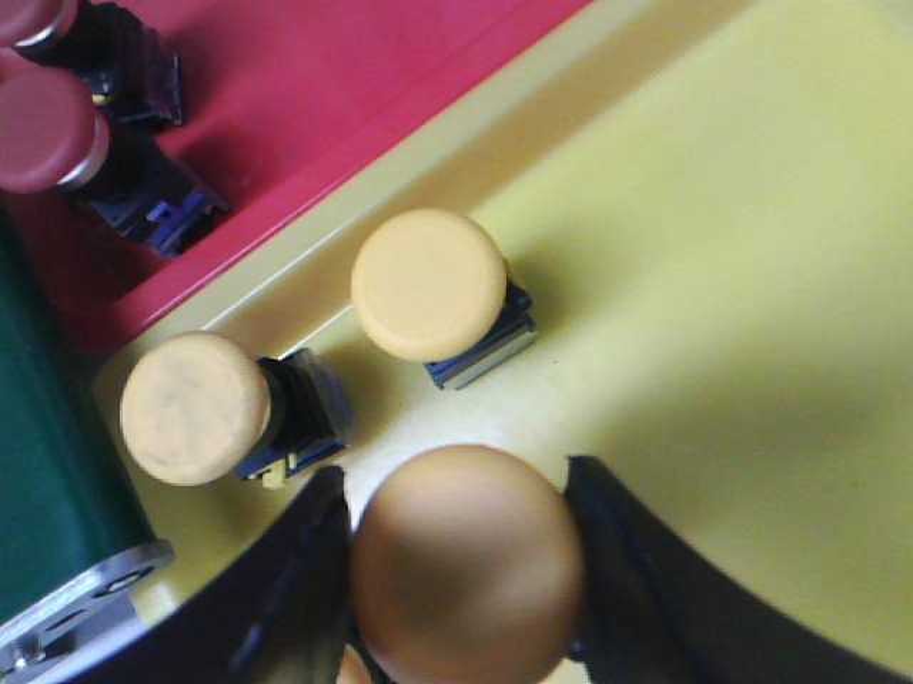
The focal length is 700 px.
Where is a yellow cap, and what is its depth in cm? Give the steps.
Pixel: (430, 274)
Edges: (351, 285), (505, 285)
Size in the image = 505 - 351 = 154 px
True size ~ 3.8 cm
Depth = focal length * true size / size in the image = 700 * 3.8 / 154 = 17.3 cm
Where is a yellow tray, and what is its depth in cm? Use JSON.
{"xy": [686, 171], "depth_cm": 24.0}
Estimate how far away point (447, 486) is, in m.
0.101
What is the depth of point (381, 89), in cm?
26.9
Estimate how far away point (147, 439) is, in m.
0.175
